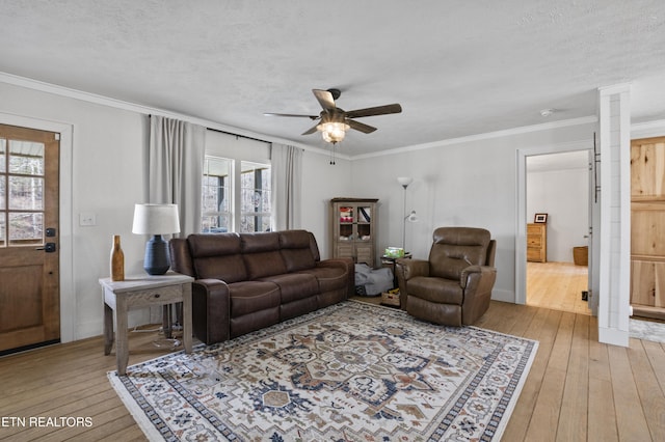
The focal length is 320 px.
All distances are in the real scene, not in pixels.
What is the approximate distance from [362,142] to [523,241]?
9.26 ft

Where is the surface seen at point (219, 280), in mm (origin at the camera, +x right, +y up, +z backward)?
(-1175, -623, -3299)

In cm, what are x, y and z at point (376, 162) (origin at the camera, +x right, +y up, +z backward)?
(85, 113, -608)

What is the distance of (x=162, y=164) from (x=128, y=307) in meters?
1.82

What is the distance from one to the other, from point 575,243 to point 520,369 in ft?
23.5

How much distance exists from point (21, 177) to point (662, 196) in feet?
22.8

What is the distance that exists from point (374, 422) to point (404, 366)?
2.48 ft

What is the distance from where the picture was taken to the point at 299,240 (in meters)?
4.64

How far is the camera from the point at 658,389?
2232 millimetres

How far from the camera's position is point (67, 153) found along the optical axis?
10.1 feet

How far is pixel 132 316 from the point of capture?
3.48 m

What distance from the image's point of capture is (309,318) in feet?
12.3

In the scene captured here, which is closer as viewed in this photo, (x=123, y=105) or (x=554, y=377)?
(x=554, y=377)

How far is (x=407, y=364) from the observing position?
102 inches

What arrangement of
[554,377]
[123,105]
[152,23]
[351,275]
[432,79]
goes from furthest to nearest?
[351,275] → [123,105] → [432,79] → [554,377] → [152,23]

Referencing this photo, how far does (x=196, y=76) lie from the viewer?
9.18 ft

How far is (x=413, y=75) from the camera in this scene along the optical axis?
2.77 m

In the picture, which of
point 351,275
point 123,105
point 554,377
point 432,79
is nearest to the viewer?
point 554,377

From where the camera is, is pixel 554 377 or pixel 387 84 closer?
pixel 554 377

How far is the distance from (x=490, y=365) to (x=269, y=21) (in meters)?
3.02

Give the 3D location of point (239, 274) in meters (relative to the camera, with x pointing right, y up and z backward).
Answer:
(-1.10, -0.63, -3.75)

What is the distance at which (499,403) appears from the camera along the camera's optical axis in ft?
6.78

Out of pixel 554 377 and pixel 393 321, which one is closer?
pixel 554 377
